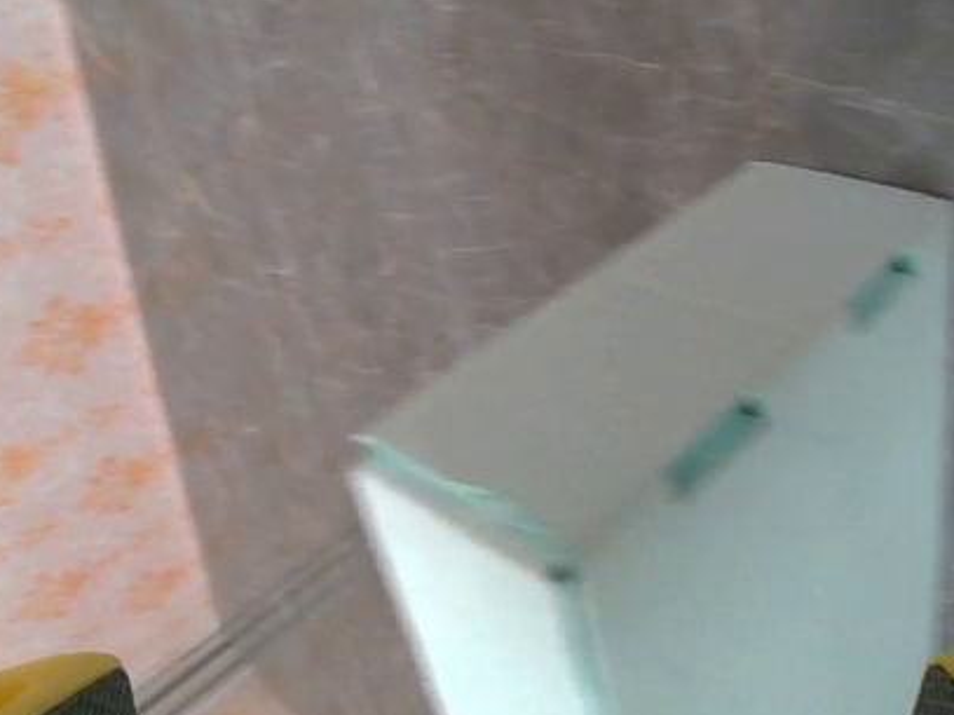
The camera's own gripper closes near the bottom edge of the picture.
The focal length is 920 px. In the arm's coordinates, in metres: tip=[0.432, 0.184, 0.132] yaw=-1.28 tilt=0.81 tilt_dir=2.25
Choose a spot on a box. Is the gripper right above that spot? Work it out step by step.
Box: at (744, 568)
Spot straight below the gripper: (676, 543)
Error right in the picture ≈ 0.002 m
Error up in the picture ≈ -0.020 m
Picture right, in the arm's axes = (cos(yaw), sin(yaw)) = (cos(-1.28), sin(-1.28)) = (0.287, -0.958)
Picture up, in the arm's axes = (-sin(yaw), cos(yaw)) = (0.958, 0.287)
Move = error right · picture right + error up · picture up = 0.002 · (0.287, -0.958) + (-0.020) · (0.958, 0.287) = (-0.019, -0.008) m
Goal = tip + move = (0.432, 0.184) + (-0.019, -0.008) = (0.413, 0.176) m
Distance to move = √((-0.019)² + (-0.008)²) = 0.021 m
Lined up (within 0.02 m)? 0.021 ≥ 0.02, so no
